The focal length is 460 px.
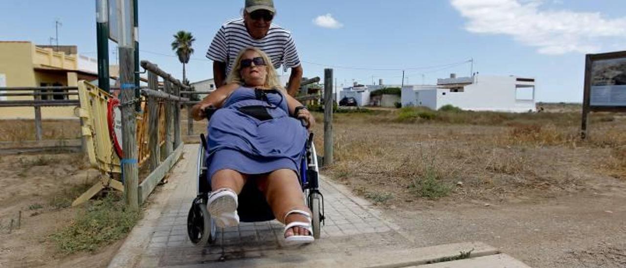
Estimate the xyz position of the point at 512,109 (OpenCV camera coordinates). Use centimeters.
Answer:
(2560, -311, 5950)

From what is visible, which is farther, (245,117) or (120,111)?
(120,111)

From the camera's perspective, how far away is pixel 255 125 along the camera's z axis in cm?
293

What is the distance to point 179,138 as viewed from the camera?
825cm

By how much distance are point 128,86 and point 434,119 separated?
2825 centimetres

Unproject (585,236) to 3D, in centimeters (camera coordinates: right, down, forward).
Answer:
(212, 80, 361)

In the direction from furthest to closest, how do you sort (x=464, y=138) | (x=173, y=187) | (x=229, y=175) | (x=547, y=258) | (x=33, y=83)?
(x=33, y=83) → (x=464, y=138) → (x=173, y=187) → (x=547, y=258) → (x=229, y=175)

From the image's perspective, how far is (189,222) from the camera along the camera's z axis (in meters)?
3.04

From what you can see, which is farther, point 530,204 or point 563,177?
point 563,177

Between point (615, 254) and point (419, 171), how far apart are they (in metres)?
2.82

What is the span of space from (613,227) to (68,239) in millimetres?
4422

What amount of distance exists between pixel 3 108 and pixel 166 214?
75.7 ft

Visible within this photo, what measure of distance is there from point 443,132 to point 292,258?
15.4m

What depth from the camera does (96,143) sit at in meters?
4.51

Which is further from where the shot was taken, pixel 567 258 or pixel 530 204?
pixel 530 204

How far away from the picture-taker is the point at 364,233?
3.62 metres

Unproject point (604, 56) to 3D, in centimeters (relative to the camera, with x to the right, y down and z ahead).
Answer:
(657, -175, 1044)

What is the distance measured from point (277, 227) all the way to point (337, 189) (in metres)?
1.70

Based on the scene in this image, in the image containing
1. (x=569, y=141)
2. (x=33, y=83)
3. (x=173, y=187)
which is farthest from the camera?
(x=33, y=83)

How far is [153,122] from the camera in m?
5.54

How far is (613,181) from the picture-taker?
5836mm

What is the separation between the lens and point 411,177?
5.74 meters

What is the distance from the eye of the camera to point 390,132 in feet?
57.3
